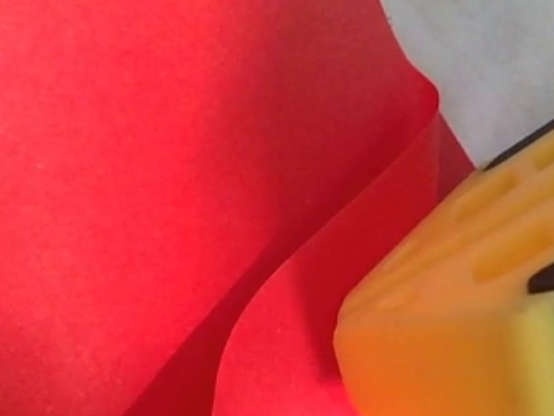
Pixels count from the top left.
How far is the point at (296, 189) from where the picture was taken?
About 0.108 m.
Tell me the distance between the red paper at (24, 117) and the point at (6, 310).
Best guess: 0.024 m.
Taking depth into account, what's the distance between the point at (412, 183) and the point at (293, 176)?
Roughly 0.024 m.
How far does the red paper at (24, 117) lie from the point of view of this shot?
Estimated at 0.084 m.
